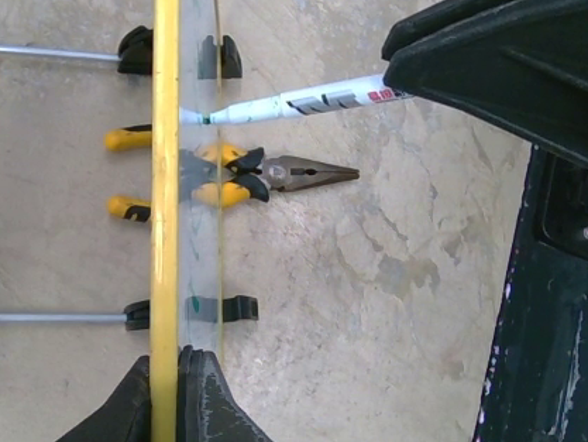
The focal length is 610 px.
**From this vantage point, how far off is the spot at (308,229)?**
~0.385 meters

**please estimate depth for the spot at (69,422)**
~0.300 meters

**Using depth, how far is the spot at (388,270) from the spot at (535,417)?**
~0.142 meters

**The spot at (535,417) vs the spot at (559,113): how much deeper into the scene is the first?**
~0.205 meters

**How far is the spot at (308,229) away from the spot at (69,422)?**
~0.182 meters

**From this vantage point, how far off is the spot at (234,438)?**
~0.089 meters

